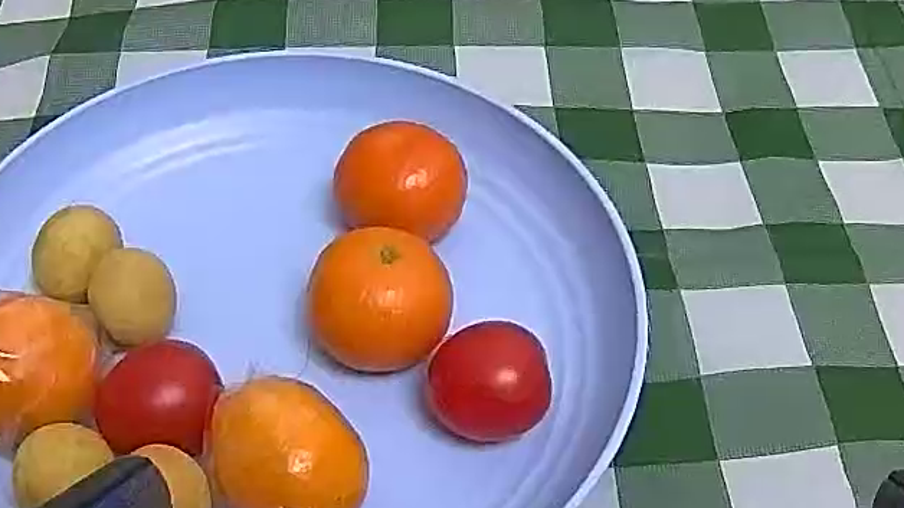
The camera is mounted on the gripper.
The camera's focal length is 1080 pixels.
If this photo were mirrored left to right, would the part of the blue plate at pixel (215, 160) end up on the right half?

yes

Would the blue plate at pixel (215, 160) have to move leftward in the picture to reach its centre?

no

